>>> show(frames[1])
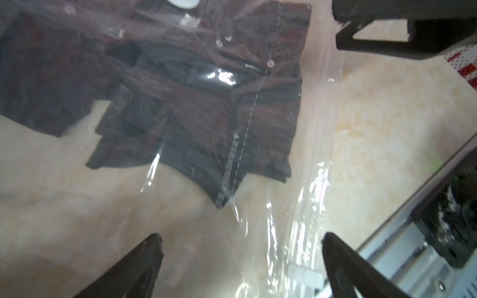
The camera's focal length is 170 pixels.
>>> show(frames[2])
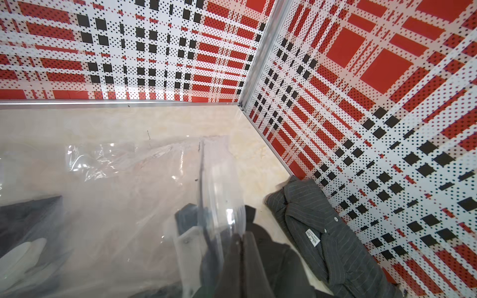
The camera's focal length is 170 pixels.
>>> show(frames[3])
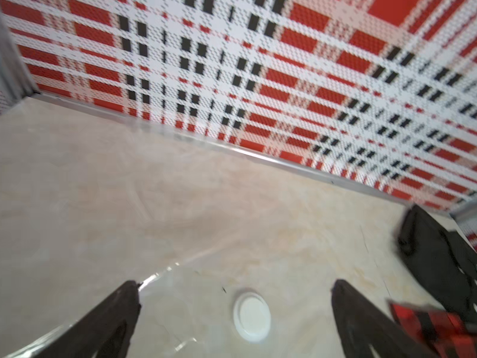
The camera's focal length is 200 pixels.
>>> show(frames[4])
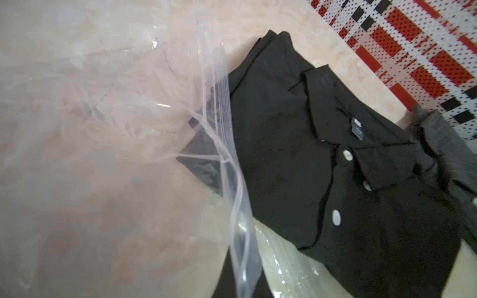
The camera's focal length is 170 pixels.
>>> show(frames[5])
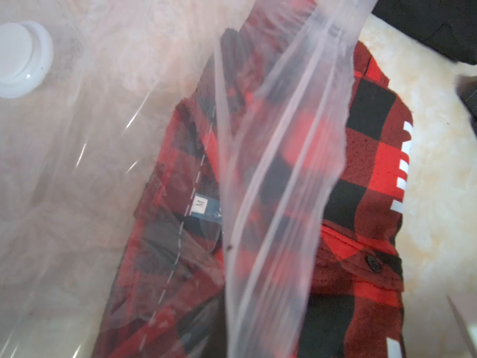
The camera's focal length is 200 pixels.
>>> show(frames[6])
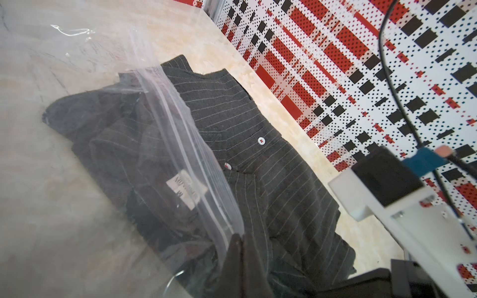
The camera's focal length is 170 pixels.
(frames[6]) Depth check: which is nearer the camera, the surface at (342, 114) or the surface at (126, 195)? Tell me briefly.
The surface at (126, 195), I think.
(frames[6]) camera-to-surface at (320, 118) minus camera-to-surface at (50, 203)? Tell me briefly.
Estimated 31.2 centimeters.
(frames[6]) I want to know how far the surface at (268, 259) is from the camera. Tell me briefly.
That's 16.2 centimeters.
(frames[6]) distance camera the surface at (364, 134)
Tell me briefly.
Depth: 38.4 centimeters.
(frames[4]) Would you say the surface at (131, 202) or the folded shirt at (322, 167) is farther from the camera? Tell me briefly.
The folded shirt at (322, 167), I'd say.
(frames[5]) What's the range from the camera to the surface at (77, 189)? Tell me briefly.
About 14.8 centimeters from the camera.
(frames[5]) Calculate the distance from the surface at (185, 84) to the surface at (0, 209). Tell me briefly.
16.0 centimeters
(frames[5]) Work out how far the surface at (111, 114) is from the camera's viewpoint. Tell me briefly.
Maybe 16.1 centimeters.
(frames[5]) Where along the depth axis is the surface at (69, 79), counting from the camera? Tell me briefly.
Close to 15.9 centimeters.
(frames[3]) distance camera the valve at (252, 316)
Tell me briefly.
I'd say 28.8 centimeters.
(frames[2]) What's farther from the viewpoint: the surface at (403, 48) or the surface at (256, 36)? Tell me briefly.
I'd go with the surface at (256, 36).
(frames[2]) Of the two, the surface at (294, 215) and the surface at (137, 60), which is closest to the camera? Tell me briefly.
That's the surface at (294, 215).
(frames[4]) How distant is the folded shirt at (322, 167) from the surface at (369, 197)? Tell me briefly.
They're about 6.1 centimeters apart.
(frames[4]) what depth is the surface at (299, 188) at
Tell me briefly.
The surface at (299, 188) sits about 15.3 centimeters away.
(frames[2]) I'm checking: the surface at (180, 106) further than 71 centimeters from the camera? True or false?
False.
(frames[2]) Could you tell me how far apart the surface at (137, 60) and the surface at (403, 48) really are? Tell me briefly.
Roughly 64.7 centimeters.
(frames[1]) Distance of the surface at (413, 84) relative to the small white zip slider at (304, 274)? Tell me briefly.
Straight line: 38.0 centimeters.
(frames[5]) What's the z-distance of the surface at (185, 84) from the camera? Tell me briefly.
Somewhere near 17.8 centimeters.
